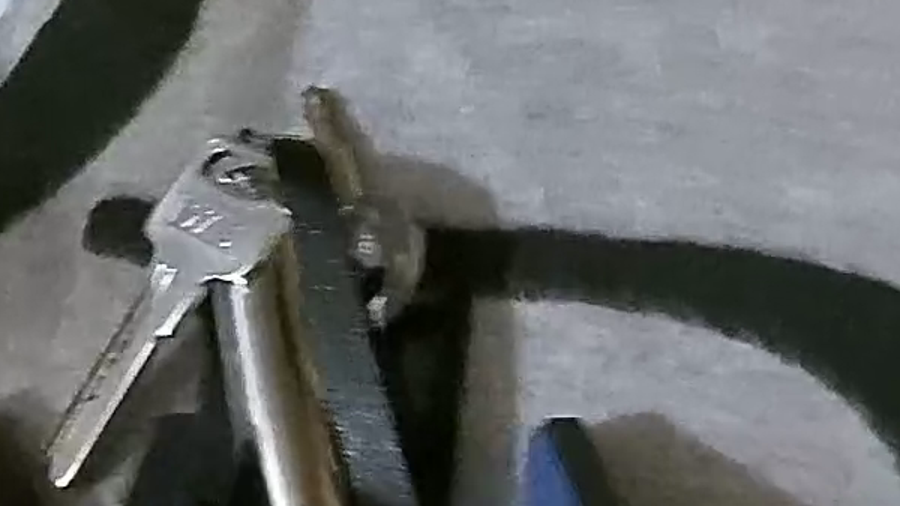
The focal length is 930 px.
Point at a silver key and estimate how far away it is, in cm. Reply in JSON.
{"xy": [216, 222], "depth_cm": 13.6}
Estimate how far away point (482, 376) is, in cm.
13.6
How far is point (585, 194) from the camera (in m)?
0.154
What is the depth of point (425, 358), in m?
0.140
